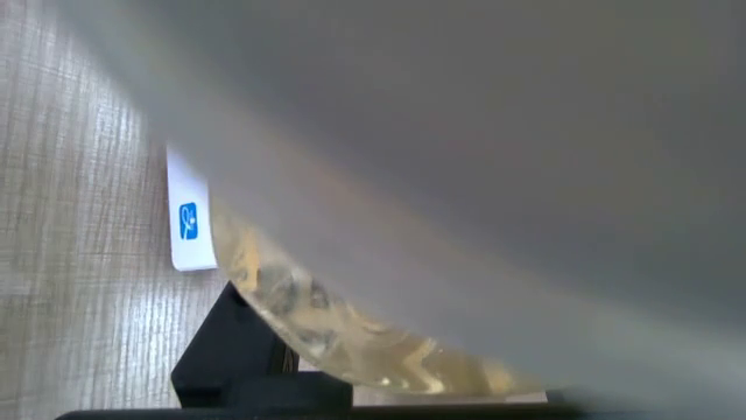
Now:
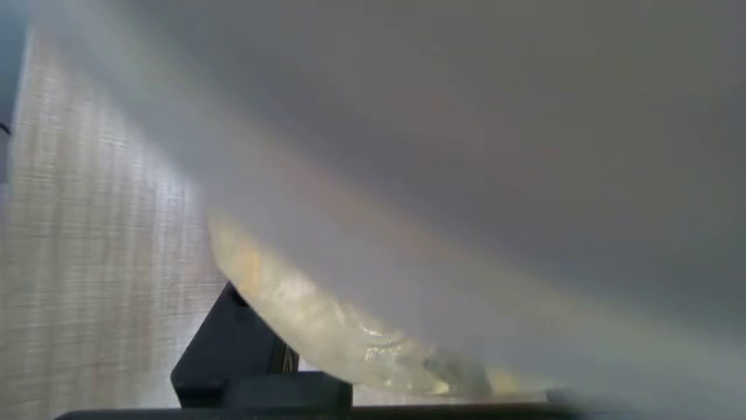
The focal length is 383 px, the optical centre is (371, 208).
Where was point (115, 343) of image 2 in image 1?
[31, 275]
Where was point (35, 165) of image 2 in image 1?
out of view
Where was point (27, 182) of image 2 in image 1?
out of view
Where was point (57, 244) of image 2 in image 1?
out of view
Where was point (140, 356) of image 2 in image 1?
[58, 290]
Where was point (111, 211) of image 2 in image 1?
[33, 141]
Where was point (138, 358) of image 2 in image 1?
[55, 292]
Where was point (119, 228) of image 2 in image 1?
[41, 159]
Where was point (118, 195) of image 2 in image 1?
[42, 125]
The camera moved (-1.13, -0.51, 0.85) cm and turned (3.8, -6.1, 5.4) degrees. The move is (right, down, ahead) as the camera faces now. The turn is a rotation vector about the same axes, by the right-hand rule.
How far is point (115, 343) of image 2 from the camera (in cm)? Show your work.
Match in image 1: (31, 275)
Lens distortion: small
Without the rotation = (31, 275) rotated by (-3.8, 6.1, -5.4) degrees = (101, 323)
Disparity in y = 323 - 343 = -20 px
Pixels from centre = 323 - 208 = 115 px
Depth = (focal length · move down - pixels from centre · move ahead) / disparity = (383 · (-0.51) - 115 · 0.85) / (-20) = (-195.33 - 97.75) / (-20) = -293.08 / (-20) = 14.7 cm
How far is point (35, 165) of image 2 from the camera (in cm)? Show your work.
Match in image 1: out of view, so can't triangulate
Depth ≈ 13.6 cm
